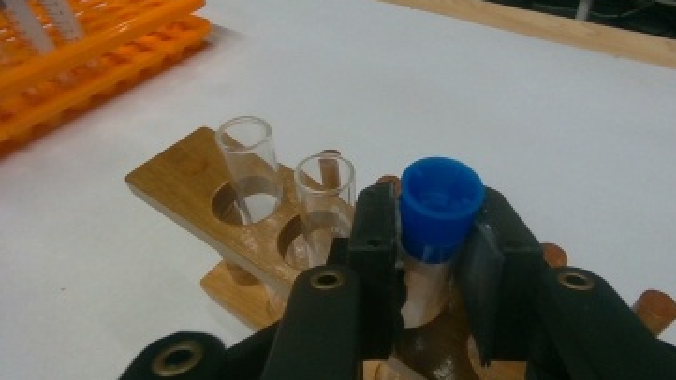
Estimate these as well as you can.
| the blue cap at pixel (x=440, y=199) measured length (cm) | 2.2 |
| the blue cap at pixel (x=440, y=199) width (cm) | 1.5 |
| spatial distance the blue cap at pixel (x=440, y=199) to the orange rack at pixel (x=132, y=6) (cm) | 37.1 |
